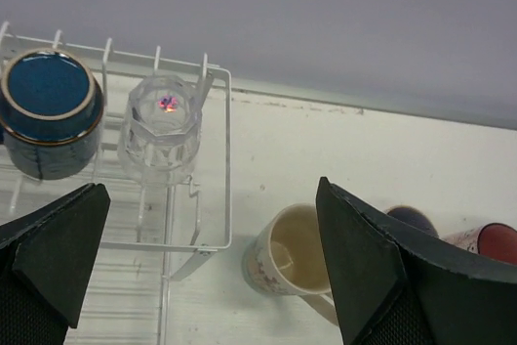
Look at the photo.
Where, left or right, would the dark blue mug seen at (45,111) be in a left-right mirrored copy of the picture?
right
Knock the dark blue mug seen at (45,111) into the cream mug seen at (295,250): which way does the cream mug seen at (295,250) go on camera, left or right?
right
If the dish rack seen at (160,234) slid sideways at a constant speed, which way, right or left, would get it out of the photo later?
right
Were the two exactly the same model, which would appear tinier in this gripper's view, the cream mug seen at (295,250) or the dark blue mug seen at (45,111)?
the cream mug
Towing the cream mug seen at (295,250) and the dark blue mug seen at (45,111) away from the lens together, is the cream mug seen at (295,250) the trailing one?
no
